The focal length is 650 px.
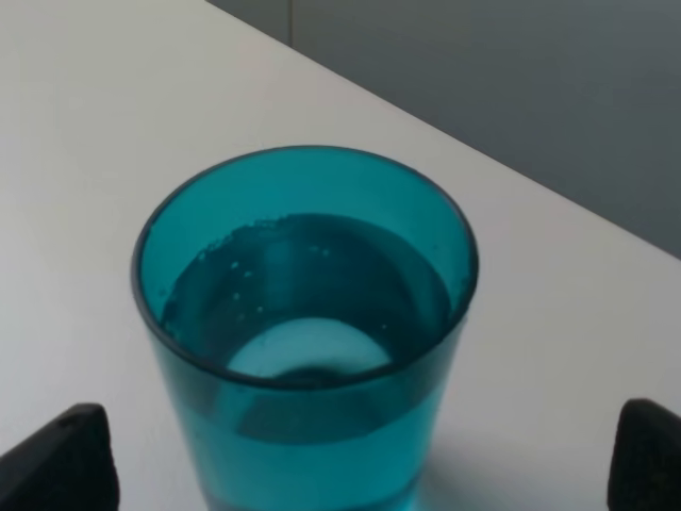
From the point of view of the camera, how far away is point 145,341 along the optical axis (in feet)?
0.720

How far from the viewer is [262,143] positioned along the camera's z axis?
29.6cm

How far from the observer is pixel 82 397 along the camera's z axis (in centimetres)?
20.5
